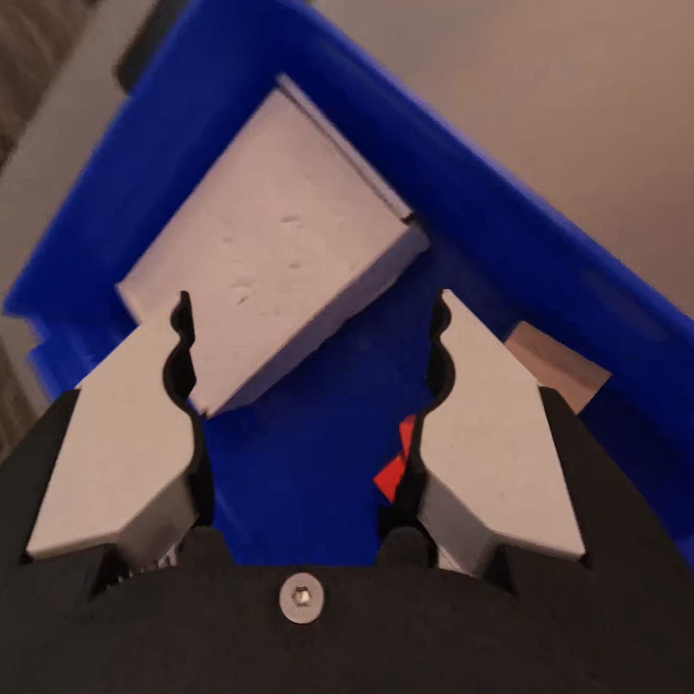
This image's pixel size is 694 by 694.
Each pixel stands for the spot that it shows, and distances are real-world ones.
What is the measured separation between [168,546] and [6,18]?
2.407m

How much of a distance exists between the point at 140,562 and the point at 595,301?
0.142 meters

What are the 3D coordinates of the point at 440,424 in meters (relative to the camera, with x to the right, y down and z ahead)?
(0.018, 0.015, 0.082)

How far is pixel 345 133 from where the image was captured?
0.221m

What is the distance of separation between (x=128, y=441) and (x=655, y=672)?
0.085 metres

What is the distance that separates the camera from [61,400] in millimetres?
81

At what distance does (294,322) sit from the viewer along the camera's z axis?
0.644 ft

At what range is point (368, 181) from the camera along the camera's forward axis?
17.9cm

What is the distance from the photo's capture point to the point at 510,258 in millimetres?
165

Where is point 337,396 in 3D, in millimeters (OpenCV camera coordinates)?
(-7, 30, 247)

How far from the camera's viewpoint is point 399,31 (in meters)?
0.224

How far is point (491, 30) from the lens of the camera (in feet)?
0.684

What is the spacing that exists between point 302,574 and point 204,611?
13 mm

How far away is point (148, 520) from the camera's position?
6.3 centimetres

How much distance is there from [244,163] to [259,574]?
0.659ft

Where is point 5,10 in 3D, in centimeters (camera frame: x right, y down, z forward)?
(-143.2, -140.9, 143.9)

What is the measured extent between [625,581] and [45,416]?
10.5 cm

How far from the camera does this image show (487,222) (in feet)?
0.508
